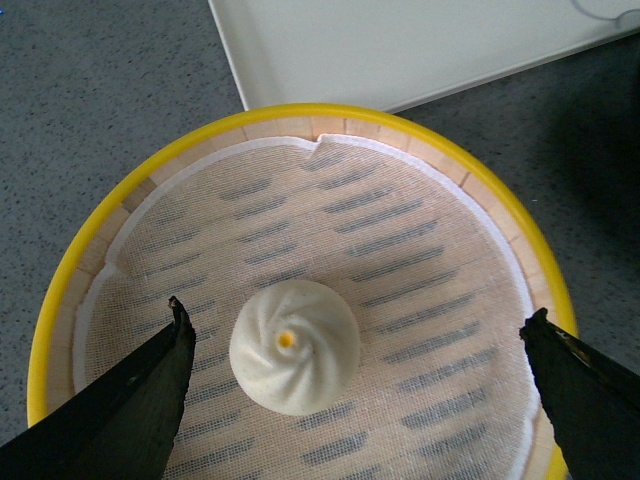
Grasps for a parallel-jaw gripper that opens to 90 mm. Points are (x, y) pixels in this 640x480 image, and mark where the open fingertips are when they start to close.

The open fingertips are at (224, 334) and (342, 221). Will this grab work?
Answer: No

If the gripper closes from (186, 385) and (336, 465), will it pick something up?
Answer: No

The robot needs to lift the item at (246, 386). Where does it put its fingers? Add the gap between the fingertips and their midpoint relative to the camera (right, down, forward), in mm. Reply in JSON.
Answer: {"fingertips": [[233, 412], [358, 287]], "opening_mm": 79, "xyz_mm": [-9, 46, 181]}

